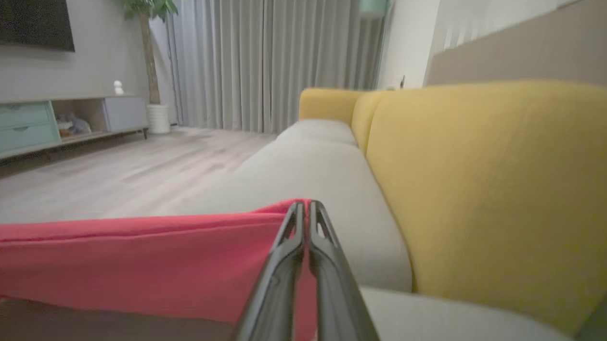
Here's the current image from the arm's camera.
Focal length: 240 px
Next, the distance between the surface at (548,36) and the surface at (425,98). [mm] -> approx. 330 mm
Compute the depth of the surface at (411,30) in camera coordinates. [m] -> approx. 1.874 m
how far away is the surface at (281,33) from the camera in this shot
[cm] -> approx. 325.8 cm
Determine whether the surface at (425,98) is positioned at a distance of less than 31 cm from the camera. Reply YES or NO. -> NO
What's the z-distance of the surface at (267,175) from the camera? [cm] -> approx. 76.3 cm
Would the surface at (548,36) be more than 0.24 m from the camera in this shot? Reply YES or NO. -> YES
